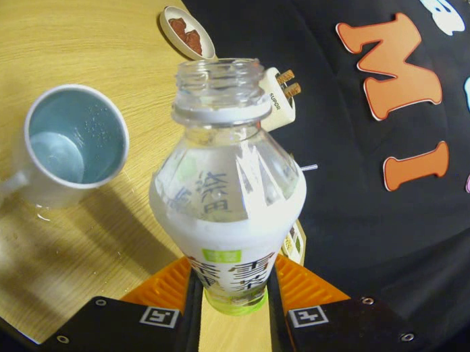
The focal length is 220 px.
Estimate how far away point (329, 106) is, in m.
0.593
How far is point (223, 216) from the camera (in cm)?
6.4
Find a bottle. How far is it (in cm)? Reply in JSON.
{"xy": [227, 190], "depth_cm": 6.5}
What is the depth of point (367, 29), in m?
0.444
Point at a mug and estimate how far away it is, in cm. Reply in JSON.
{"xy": [71, 143], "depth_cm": 17.4}
